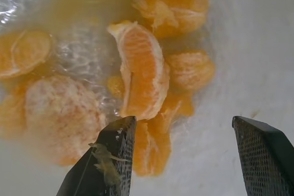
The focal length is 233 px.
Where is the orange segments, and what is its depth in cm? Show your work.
Location: (144, 72)
Edges: (134, 22), (149, 118)
Apparent size = √((149 − 134)² + (118 − 22)²) = 97 px
Physical size ≈ 5.3 cm
Depth = focal length × physical size ÷ apparent size = 233 × 5.3 ÷ 97 = 12.7 cm
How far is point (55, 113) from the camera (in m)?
0.120
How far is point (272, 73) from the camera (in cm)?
16.5
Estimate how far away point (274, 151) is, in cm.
6.9
